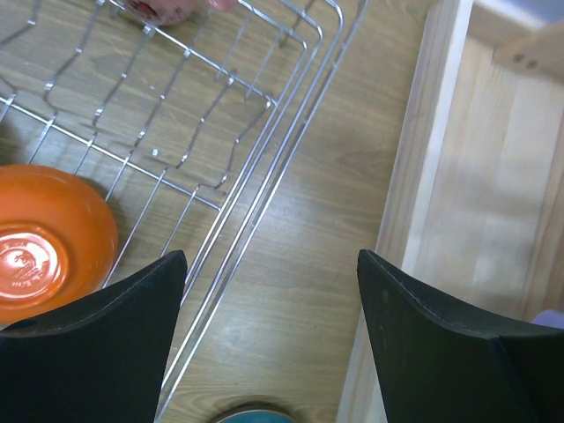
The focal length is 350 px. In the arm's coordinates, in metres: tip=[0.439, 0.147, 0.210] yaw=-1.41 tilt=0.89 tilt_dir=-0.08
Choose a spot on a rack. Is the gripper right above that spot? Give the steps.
Rack: pixel (182, 119)
Where the gripper would land: (223, 231)
Gap right in the image ≈ -0.036 m
Gap up in the image ≈ 0.104 m
Image right, in the arm's axes = (cos(yaw), sin(yaw)) = (cos(-1.41), sin(-1.41)) = (0.160, -0.987)
Image up, in the arm's axes = (-sin(yaw), cos(yaw)) = (0.987, 0.160)
Move = gap right × image right + gap up × image up = -0.036 × (0.160, -0.987) + 0.104 × (0.987, 0.160) = (0.097, 0.052) m
New position = tip + move = (0.439, 0.147) + (0.097, 0.052) = (0.536, 0.199) m
Length of the move = √(0.097² + 0.052²) = 0.110 m
Lined up (within 0.02 m)? 0.110 ≥ 0.02, so no
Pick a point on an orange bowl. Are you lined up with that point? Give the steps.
Orange bowl: pixel (57, 225)
Where the gripper would land: (223, 231)
Gap right in the image ≈ -0.115 m
Gap up in the image ≈ 0.013 m
Image right, in the arm's axes = (cos(yaw), sin(yaw)) = (cos(-1.41), sin(-1.41)) = (0.160, -0.987)
Image up, in the arm's axes = (-sin(yaw), cos(yaw)) = (0.987, 0.160)
Move = gap right × image right + gap up × image up = -0.115 × (0.160, -0.987) + 0.013 × (0.987, 0.160) = (-0.006, 0.116) m
New position = tip + move = (0.439, 0.147) + (-0.006, 0.116) = (0.433, 0.263) m
Length of the move = √((-0.006)² + 0.116²) = 0.116 m
Lined up (within 0.02 m)? 0.116 ≥ 0.02, so no
